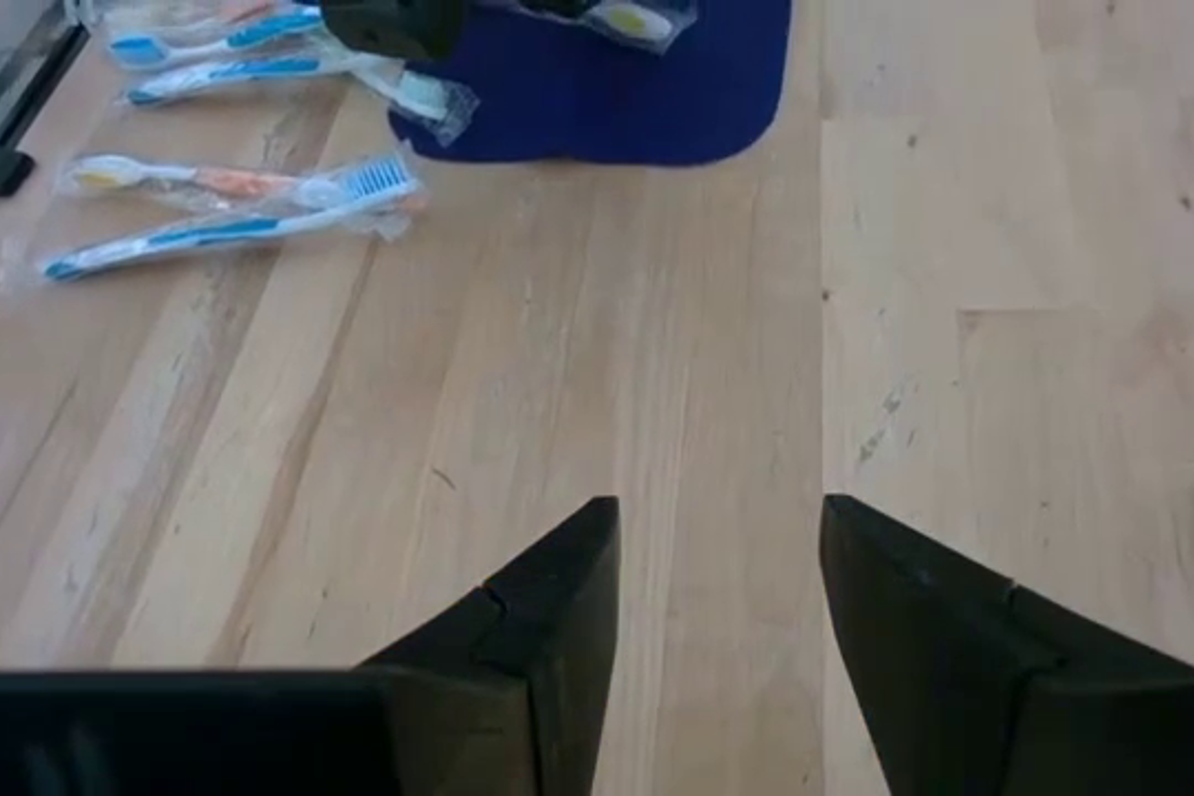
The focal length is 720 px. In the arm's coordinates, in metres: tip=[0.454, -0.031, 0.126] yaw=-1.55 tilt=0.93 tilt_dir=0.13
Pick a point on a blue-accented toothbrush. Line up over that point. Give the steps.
Blue-accented toothbrush: at (142, 51)
Going straight down, the gripper lands at: (743, 681)
Gap right in the picture ≈ -0.293 m
Gap up in the picture ≈ 0.316 m
Picture right, in the arm's axes = (cos(yaw), sin(yaw)) = (cos(-1.55), sin(-1.55)) = (0.021, -1.000)
Picture up, in the arm's axes = (-sin(yaw), cos(yaw)) = (1.000, 0.021)
Move = gap right · picture right + gap up · picture up = -0.293 · (0.021, -1.000) + 0.316 · (1.000, 0.021) = (0.310, 0.300) m
New position = tip + move = (0.454, -0.031) + (0.310, 0.300) = (0.764, 0.269) m
Length of the move = √(0.310² + 0.300²) = 0.431 m
Lined up already (within 0.02 m)? 0.431 ≥ 0.02, so no
